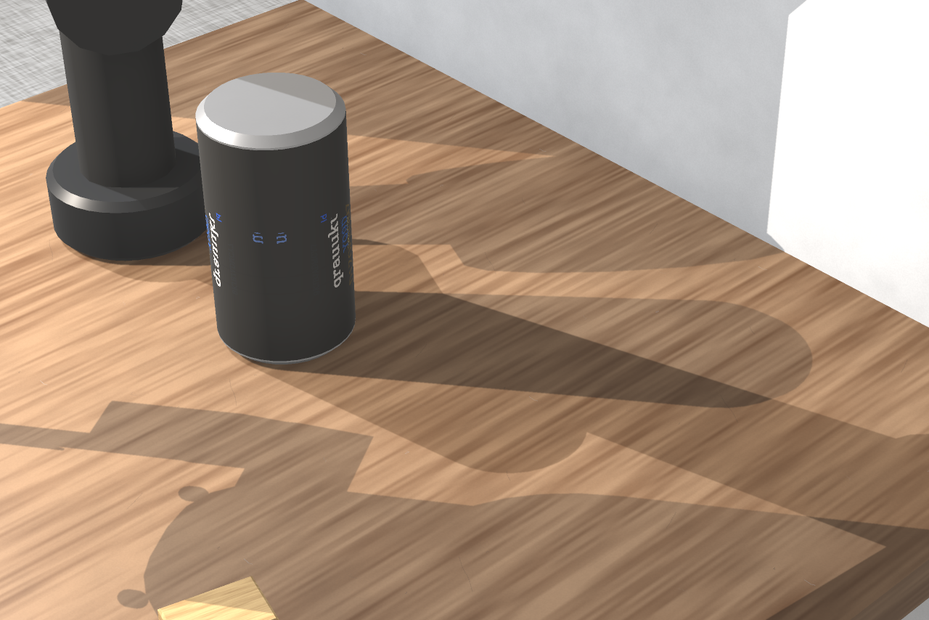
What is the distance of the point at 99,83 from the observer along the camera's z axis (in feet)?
2.766

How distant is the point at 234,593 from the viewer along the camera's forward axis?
0.645m

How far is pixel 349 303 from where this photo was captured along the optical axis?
32.14 inches

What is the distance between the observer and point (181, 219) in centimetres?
88.1

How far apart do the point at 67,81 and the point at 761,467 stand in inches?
15.15

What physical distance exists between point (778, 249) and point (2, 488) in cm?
40.2

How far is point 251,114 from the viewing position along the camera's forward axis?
0.758 m

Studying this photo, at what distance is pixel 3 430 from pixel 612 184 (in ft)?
1.160

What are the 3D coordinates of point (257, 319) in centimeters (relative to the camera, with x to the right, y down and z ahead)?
(-9.4, 0.4, 79.5)

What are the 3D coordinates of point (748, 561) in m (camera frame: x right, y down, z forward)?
(0.115, 0.102, 0.705)

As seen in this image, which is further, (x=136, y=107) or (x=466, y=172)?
(x=466, y=172)

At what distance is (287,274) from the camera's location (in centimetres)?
78.0

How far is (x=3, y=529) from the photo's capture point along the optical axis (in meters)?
0.721

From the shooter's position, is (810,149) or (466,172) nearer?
(810,149)

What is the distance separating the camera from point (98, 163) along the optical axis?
0.871 metres

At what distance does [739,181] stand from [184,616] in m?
0.398

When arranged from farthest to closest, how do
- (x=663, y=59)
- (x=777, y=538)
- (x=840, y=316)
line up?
(x=663, y=59)
(x=840, y=316)
(x=777, y=538)
